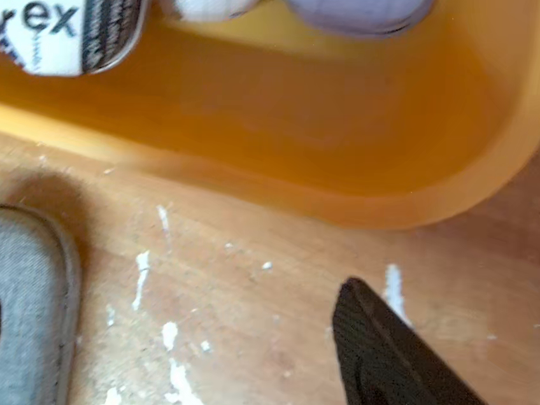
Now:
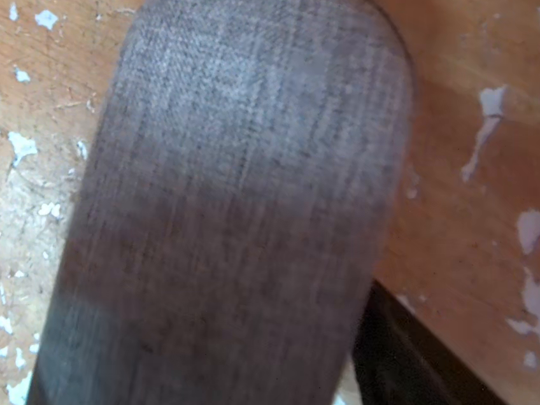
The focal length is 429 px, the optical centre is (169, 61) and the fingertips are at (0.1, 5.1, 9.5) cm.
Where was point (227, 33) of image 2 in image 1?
out of view
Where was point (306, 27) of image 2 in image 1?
[3, 249]
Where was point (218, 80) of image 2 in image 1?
out of view
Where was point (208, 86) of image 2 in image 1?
out of view
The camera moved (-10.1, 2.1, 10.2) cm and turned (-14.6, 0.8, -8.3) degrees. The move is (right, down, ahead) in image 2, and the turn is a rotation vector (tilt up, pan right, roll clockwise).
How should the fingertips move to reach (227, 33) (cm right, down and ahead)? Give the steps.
Same point in image 1: out of view, so can't triangulate
Estimated depth: about 8.1 cm
Right of the camera = (x - centre x) * depth / focal length = (227 - 169) * 8.1 / 429 = 1.1 cm
Down from the camera = (y - centre y) * depth / focal length = (33 - 61) * 8.1 / 429 = -0.5 cm
Offset = (right, down, depth) - fingertips = (1.1, -0.5, 8.1) - (0.1, 5.1, 9.5) = (1.0, -5.6, -1.4) cm
If I closed now, would that point be between the fingertips? no
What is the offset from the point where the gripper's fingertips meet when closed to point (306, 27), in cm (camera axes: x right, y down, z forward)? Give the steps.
Same point in image 1: (3, 249)
Lens distortion: small
With the camera's turn undone = (3, 249) rotated by (14.6, -0.8, 8.3) degrees = (-9, 106)
Shift in x = -9 - 306 = -315 px
Pixels from centre = -9 - 169 = -178 px
Depth = (focal length * move right - pixels from centre * move ahead) / shift = (429 * (-10.1) - (-178) * 10.2) / (-315) = (-4332.9 - (-1815.6)) / (-315) = -2517.3 / (-315) = 8.0 cm
Right of the camera = (x - centre x) * depth / focal length = (306 - 169) * 8.0 / 429 = 2.6 cm
Down from the camera = (y - centre y) * depth / focal length = (27 - 61) * 8.0 / 429 = -0.6 cm
Offset = (right, down, depth) - fingertips = (2.6, -0.6, 8.0) - (0.1, 5.1, 9.5) = (2.5, -5.7, -1.5) cm
If I closed now, would that point be between the fingertips? no
